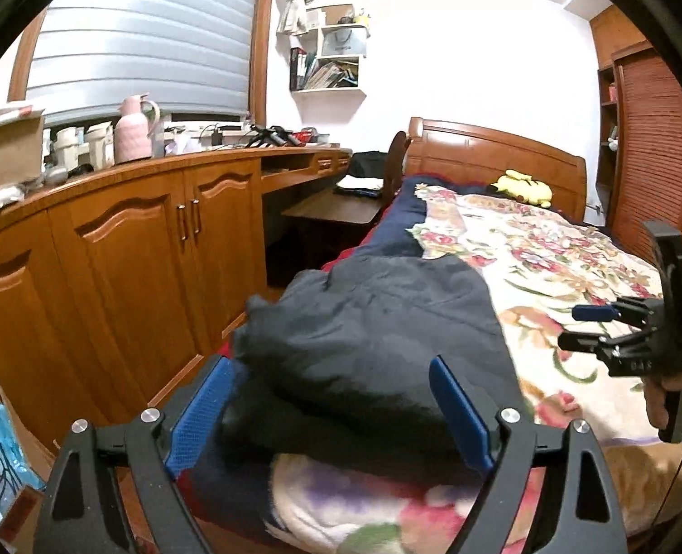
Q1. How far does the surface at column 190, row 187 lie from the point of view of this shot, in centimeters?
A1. Close to 61.9 cm.

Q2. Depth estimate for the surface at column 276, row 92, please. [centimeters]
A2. About 149.1 cm from the camera.

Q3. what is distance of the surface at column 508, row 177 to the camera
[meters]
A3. Roughly 1.414 m.

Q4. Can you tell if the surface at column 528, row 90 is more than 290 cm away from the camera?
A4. no

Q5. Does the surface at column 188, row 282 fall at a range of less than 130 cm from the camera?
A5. yes

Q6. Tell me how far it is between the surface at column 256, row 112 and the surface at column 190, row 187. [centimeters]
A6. 104.6 cm or so.

